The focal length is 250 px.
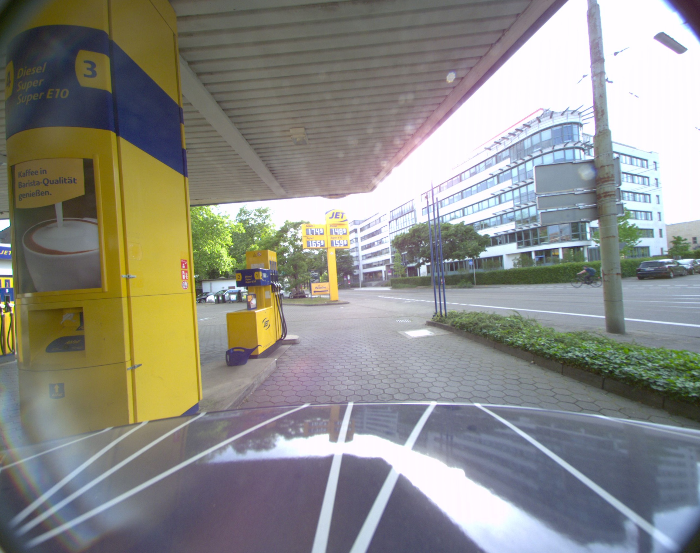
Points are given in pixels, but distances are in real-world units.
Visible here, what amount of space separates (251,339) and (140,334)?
2.56 m

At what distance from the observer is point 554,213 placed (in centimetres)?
627

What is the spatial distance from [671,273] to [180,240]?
33.9m

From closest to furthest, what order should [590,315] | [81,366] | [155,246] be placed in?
[81,366] < [155,246] < [590,315]

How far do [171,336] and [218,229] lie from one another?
129 ft

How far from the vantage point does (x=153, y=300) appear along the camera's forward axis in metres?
2.26

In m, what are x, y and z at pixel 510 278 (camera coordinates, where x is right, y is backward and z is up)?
(18.31, -28.25, 0.05)

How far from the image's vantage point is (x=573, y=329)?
24.1 ft

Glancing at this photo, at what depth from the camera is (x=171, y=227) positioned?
2.55 metres

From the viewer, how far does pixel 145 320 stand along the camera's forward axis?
217 cm

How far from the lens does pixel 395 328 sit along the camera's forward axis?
8822 millimetres

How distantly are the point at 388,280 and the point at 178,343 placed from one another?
58.7 m

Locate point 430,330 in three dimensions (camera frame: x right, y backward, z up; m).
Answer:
(2.57, -7.95, -1.67)

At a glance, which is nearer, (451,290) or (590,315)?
(590,315)

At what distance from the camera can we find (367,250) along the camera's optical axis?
79539 millimetres

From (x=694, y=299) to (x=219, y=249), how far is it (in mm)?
43570

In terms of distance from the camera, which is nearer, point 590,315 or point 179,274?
point 179,274

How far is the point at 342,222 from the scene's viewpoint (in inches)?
830

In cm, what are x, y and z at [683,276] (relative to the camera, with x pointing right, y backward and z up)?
(2898, -2148, 21)

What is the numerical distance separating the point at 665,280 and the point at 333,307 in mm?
26724

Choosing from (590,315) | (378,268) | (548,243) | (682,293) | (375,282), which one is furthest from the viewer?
(378,268)

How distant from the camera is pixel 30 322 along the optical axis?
1734mm
